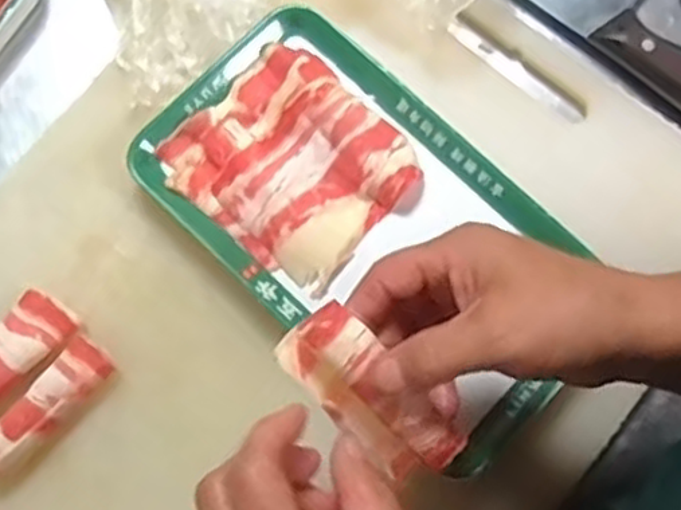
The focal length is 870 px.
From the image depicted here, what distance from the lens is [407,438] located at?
34.7 cm

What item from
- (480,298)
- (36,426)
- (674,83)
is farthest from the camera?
(674,83)

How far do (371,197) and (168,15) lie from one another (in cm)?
15.9

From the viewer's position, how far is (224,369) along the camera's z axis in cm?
45.4

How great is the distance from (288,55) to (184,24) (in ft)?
0.21

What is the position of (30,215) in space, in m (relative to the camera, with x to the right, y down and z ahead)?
(-0.169, -0.022, 0.488)

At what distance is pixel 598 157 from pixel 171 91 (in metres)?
0.25

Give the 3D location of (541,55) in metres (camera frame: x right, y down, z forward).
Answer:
(0.118, -0.117, 0.503)

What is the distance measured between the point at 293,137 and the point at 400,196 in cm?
6.6

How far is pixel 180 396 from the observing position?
452mm

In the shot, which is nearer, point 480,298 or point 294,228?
point 480,298

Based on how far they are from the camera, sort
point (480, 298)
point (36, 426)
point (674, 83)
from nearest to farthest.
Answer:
point (480, 298), point (36, 426), point (674, 83)

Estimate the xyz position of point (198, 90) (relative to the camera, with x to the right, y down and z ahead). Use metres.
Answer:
(-0.077, -0.090, 0.478)

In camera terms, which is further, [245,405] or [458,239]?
[245,405]

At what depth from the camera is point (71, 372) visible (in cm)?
44.3

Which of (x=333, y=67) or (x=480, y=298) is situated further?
(x=333, y=67)

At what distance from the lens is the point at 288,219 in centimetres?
44.9

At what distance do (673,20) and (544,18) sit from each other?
8.0 centimetres

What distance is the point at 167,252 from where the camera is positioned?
475 mm

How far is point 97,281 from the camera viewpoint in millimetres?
473

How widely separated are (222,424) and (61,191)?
0.16 metres

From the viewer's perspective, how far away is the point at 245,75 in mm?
479

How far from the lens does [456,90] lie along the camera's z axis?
19.76 inches
